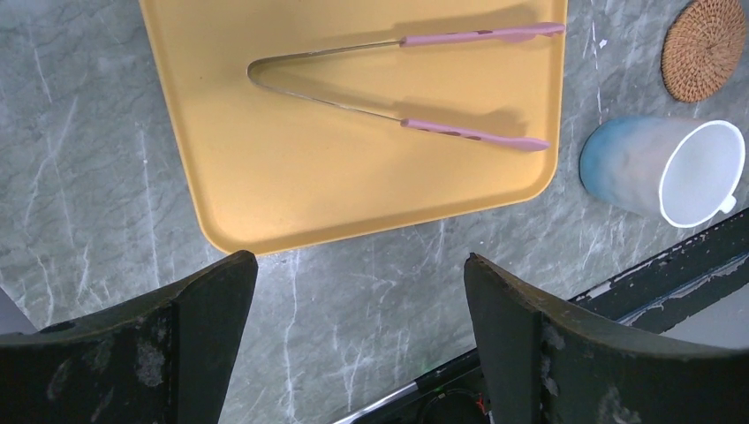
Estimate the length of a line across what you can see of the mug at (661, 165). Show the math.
Physical size: about 8.1 cm
Endpoints: (659, 215), (664, 117)
Apparent size = sqrt((664 - 659)^2 + (215 - 117)^2) = 98 px
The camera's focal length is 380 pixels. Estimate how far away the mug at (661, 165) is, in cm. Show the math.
Distance = focal length * physical size / apparent size = 380 * 8.1 / 98 = 31.4 cm
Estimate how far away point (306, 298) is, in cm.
33.1
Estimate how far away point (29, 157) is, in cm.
24.3
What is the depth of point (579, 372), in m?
0.067
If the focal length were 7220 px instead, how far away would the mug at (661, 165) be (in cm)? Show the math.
Distance = focal length * physical size / apparent size = 7220 * 8.1 / 98 = 596.8 cm
